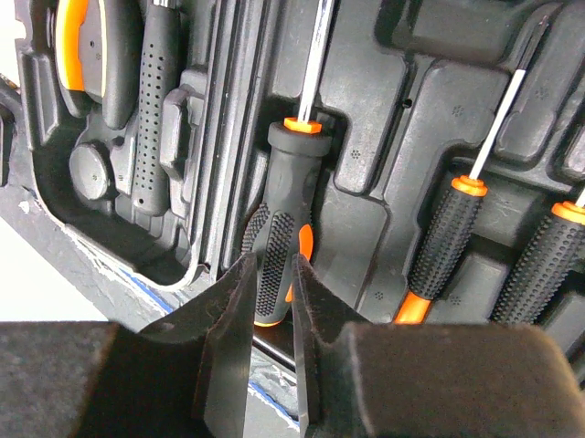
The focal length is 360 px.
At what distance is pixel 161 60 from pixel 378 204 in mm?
121

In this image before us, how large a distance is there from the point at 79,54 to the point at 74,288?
7.37 inches

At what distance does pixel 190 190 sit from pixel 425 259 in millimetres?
114

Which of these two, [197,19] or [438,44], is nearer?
[438,44]

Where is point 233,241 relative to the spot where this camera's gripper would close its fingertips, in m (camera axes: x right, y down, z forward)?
(-0.019, -0.008, 0.013)

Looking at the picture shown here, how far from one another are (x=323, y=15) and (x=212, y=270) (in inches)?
4.58

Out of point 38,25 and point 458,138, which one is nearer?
point 458,138

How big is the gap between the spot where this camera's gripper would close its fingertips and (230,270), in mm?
31

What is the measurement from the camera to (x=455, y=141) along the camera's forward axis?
11.3 cm

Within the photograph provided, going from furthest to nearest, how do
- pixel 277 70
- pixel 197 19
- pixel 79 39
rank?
pixel 79 39 > pixel 197 19 > pixel 277 70

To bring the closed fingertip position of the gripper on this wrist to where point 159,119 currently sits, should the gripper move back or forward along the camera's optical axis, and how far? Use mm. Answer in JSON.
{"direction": "forward", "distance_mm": 25}

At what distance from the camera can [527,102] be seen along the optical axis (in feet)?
0.33

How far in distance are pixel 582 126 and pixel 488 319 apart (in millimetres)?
67

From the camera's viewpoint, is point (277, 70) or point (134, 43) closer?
point (277, 70)

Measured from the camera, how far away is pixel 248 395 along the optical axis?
0.22m

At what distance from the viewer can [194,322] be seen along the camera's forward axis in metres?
0.08

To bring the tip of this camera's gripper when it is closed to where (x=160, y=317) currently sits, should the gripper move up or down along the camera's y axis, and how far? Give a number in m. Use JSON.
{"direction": "down", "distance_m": 0.049}

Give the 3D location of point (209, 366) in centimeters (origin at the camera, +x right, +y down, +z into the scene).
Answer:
(-1.4, 2.7, 6.3)

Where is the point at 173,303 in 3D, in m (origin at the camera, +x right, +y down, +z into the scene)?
(-0.076, 0.057, 0.232)

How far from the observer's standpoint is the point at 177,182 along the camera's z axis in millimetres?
182

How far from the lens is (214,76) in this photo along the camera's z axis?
0.463 ft

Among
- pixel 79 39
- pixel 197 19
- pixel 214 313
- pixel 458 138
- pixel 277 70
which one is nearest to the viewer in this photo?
pixel 214 313

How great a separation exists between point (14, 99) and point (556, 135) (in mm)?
330

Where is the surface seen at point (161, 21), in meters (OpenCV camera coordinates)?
(-0.059, -0.089, 0.160)

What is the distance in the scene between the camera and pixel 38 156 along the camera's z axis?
0.716ft

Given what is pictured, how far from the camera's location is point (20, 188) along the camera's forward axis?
28.9 centimetres

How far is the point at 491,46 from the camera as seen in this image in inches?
4.13
